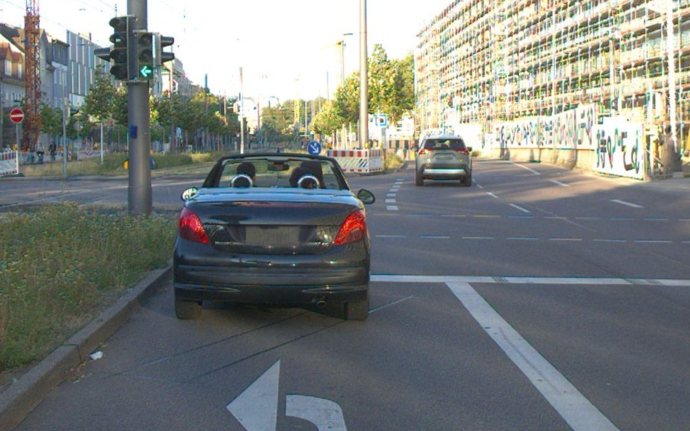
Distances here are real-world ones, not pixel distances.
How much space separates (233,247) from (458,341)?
1.98 metres

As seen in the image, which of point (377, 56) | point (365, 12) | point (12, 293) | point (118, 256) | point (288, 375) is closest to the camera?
point (288, 375)

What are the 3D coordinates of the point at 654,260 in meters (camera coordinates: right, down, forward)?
(4.01, 0.56, 14.51)

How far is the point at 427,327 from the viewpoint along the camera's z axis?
9221mm

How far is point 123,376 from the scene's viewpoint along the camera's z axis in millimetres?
7161

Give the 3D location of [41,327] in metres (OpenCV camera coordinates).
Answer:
(-2.13, 0.75, 7.84)

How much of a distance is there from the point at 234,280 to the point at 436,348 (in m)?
1.78

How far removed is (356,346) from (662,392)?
2316 millimetres

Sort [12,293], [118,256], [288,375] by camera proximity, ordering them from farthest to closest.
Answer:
[118,256]
[12,293]
[288,375]

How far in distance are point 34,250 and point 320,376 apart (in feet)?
16.3

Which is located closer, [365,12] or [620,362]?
[620,362]

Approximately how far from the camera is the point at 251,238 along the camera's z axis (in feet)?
29.6

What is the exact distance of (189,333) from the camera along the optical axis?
886cm

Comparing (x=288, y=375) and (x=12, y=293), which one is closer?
(x=288, y=375)

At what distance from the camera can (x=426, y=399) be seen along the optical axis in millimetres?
6671

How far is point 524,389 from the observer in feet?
22.9

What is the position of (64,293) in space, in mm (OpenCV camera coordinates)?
(-2346, 623, 9312)

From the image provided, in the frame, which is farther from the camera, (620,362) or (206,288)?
(206,288)

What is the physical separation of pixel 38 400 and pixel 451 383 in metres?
2.53

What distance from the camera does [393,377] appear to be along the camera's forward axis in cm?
721

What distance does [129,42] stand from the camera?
1947 cm

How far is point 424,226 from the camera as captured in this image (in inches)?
772

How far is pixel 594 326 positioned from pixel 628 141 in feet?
118
